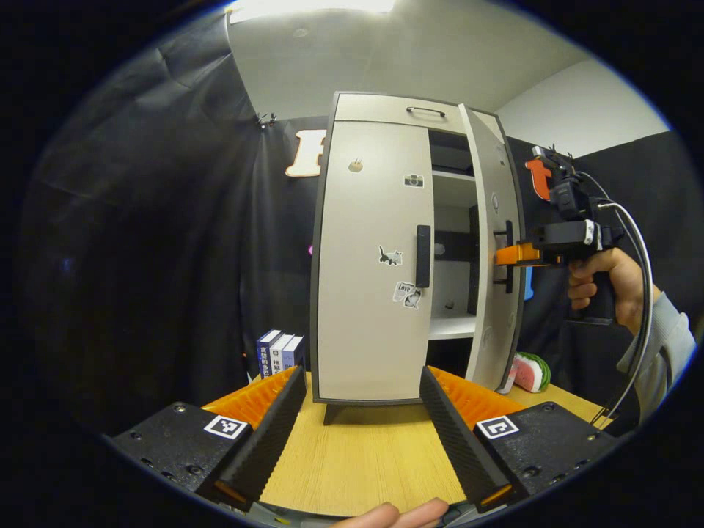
How far away from the viewer does the spot at pixel 175,274 sit? Tell me briefly.
About 507 millimeters from the camera.
Report the depth value at the spot at pixel 290,269. Tell me briefly.
926 millimeters from the camera.
Range to the spot at pixel 327,391? Tell me briefly.
Maybe 486 millimeters.
Depth of the spot at pixel 401,328 from the viewer? Tell me briefly.
Somewhere near 484 millimeters.
What's the z-distance of the spot at pixel 350,139 from the camera? Tell me briefly.
About 496 millimeters.
What depth would a depth sensor at the camera report for the spot at pixel 504,375? Tell me briefly.
The spot at pixel 504,375 sits about 444 millimeters away.
